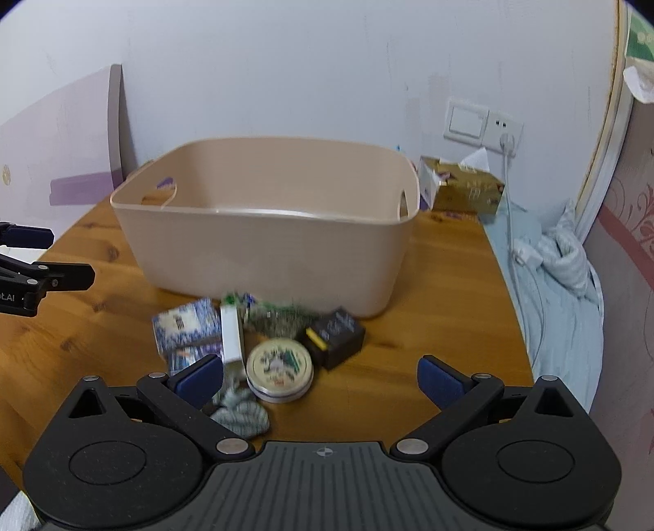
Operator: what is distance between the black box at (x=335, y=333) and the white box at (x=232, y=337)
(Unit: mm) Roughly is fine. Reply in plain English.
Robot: Around 84 millimetres, point to point.
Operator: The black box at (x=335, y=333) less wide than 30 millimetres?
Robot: No
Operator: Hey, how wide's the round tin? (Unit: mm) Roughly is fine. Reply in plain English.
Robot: The round tin: about 53 millimetres.
